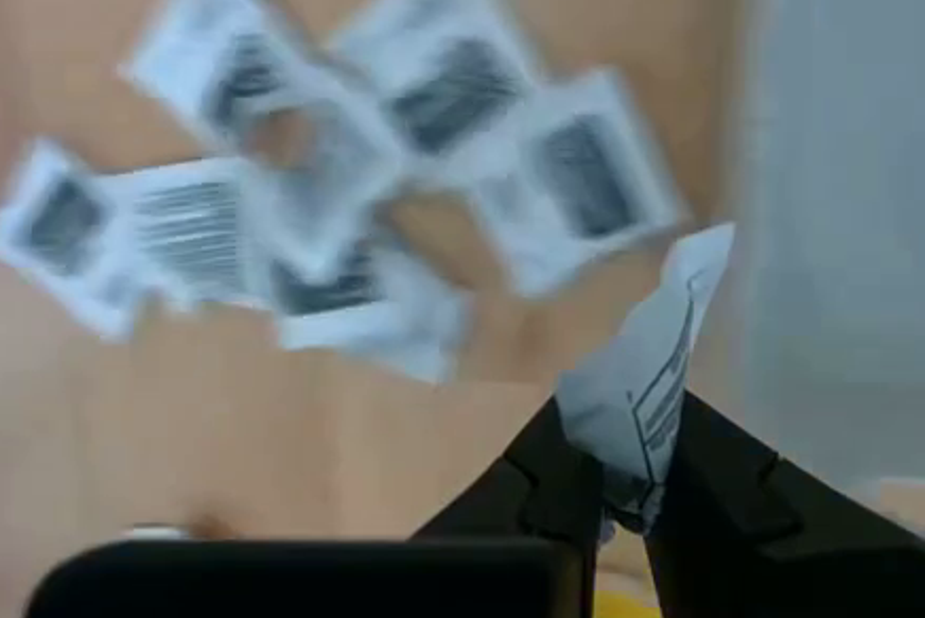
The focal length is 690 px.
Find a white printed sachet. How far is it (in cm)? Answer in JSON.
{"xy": [54, 232], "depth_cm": 22.8}
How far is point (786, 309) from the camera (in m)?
0.21
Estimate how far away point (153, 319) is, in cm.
23.6
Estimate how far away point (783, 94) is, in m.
0.19
